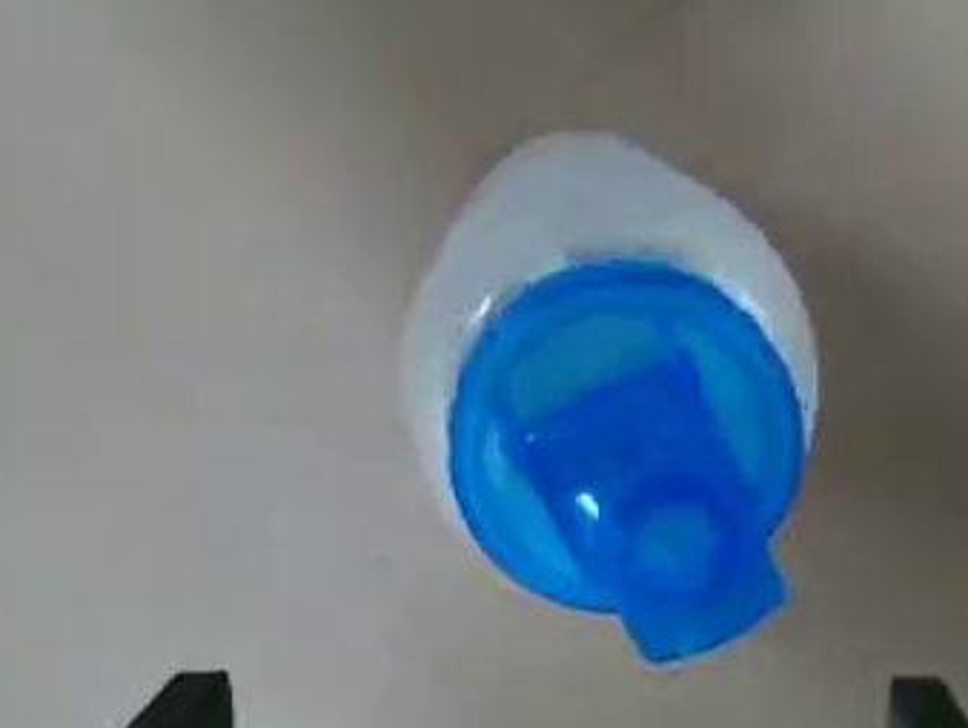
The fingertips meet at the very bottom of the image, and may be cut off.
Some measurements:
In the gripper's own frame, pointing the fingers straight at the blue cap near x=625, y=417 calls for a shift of 0.3 inches right and 1.3 inches up.
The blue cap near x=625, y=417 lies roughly 1.8 inches from the fingertips.
